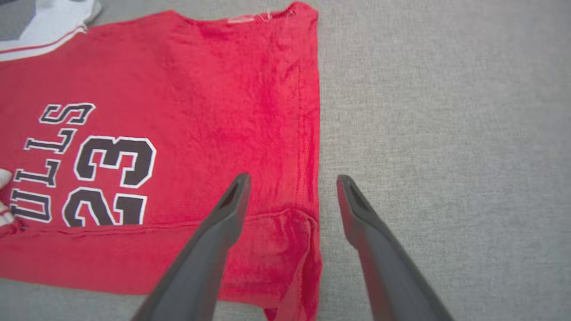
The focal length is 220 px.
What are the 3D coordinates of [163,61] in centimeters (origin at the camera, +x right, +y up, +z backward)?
(-11.5, 9.3, -20.5)

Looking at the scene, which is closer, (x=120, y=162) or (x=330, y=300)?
(x=330, y=300)

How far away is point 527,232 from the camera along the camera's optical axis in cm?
14.2

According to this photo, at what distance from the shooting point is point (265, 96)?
185mm

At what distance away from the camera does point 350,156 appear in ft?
0.551

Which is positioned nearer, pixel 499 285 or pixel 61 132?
pixel 499 285

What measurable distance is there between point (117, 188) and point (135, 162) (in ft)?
0.085

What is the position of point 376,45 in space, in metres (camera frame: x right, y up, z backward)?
(0.083, 0.102, -0.193)

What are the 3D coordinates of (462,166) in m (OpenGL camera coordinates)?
(0.130, -0.005, -0.157)

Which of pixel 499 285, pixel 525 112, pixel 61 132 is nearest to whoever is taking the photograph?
pixel 499 285

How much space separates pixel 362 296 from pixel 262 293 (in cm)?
6.8

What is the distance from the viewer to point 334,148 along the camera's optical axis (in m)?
0.171

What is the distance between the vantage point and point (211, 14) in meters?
0.232

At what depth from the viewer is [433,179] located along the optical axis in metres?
0.157

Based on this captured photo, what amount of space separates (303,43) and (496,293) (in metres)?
0.236

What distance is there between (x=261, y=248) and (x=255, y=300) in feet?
0.118

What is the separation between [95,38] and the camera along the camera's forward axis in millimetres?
231

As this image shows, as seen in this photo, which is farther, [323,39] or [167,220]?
[323,39]

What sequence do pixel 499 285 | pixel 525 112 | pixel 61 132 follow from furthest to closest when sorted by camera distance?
pixel 61 132, pixel 525 112, pixel 499 285

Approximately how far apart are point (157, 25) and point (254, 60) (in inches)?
4.11

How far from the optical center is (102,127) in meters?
0.202

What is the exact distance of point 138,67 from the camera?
0.701 feet
